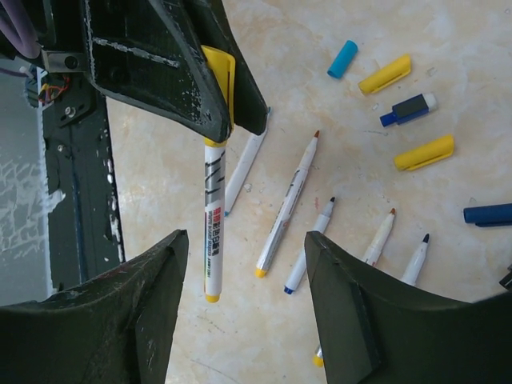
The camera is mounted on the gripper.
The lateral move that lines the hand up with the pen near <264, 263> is 1.1 cm right.
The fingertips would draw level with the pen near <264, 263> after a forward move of 4.7 cm.
